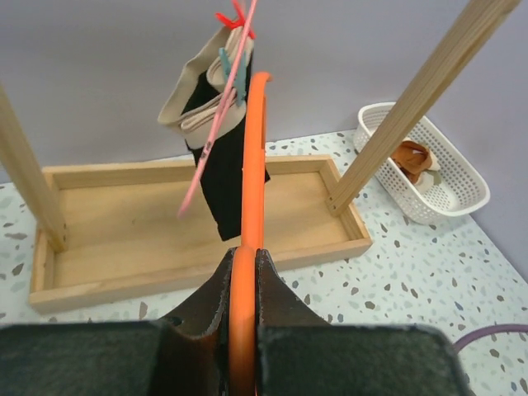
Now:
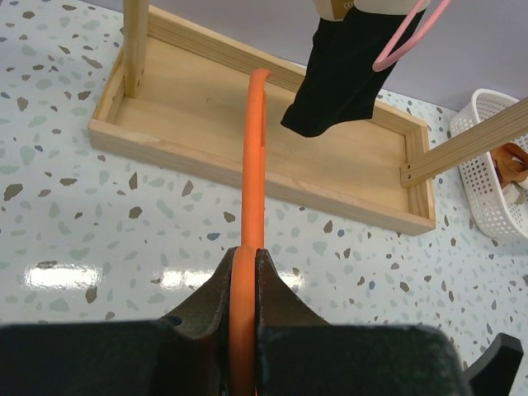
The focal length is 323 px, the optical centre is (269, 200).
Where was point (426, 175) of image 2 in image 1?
[347, 199]
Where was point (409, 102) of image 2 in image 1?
[312, 140]
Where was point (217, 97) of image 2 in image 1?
[141, 215]
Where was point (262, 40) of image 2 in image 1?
[163, 148]
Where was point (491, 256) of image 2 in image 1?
[434, 240]
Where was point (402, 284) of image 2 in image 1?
[367, 303]
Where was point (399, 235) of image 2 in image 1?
[348, 261]
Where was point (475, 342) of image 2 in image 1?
[452, 324]
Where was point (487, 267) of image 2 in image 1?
[435, 252]
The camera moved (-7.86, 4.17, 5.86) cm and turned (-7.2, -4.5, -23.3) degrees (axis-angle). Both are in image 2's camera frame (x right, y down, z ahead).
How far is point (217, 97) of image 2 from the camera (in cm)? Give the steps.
In image 1: (141, 215)
Lens distortion: small
With the camera's turn undone = (141, 215) rotated by (7.2, 4.5, 23.3) degrees = (180, 129)
Disparity in x = 180 - 217 = -37 px
Pixels from centre = 180 - 269 = -89 px
Depth = (focal length * move right - pixels from centre * move ahead) / disparity = (323 * (-7.86) - (-89) * 5.86) / (-37) = (-2538.78 - (-521.54)) / (-37) = -2017.24 / (-37) = 54.5 cm
